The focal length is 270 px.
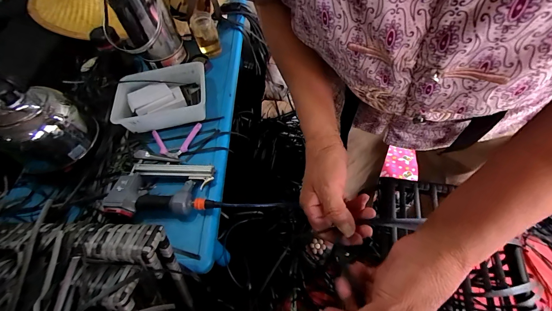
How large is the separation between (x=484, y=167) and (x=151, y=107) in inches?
32.28

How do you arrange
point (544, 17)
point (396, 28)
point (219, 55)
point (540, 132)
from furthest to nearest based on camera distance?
point (219, 55), point (540, 132), point (396, 28), point (544, 17)

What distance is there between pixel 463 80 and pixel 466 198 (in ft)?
0.43

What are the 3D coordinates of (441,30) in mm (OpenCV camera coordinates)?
(98, -74, 161)

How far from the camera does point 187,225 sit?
0.65 metres

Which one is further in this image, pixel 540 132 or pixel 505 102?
pixel 540 132

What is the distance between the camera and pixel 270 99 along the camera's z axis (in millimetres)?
1344

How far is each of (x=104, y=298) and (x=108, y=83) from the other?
79.7cm

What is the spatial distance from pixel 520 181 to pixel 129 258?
0.54 meters

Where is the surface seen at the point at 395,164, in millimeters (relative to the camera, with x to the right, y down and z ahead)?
(388, 29, 879)

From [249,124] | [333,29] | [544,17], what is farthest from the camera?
[249,124]

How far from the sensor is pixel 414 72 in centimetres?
19.5

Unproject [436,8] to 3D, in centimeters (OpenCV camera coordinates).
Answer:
(9.3, -8.5, 15.6)

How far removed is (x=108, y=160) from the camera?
76.4 centimetres

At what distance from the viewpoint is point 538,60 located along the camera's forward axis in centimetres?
15.0

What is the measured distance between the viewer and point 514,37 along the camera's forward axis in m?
0.14

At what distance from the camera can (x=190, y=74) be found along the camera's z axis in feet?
3.00

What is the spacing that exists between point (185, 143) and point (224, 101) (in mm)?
191

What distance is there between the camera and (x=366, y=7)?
0.17 meters

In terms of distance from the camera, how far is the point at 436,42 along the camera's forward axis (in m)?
0.17

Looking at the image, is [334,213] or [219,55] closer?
[334,213]

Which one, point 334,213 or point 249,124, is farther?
point 249,124

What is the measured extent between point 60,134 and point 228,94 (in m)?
0.47
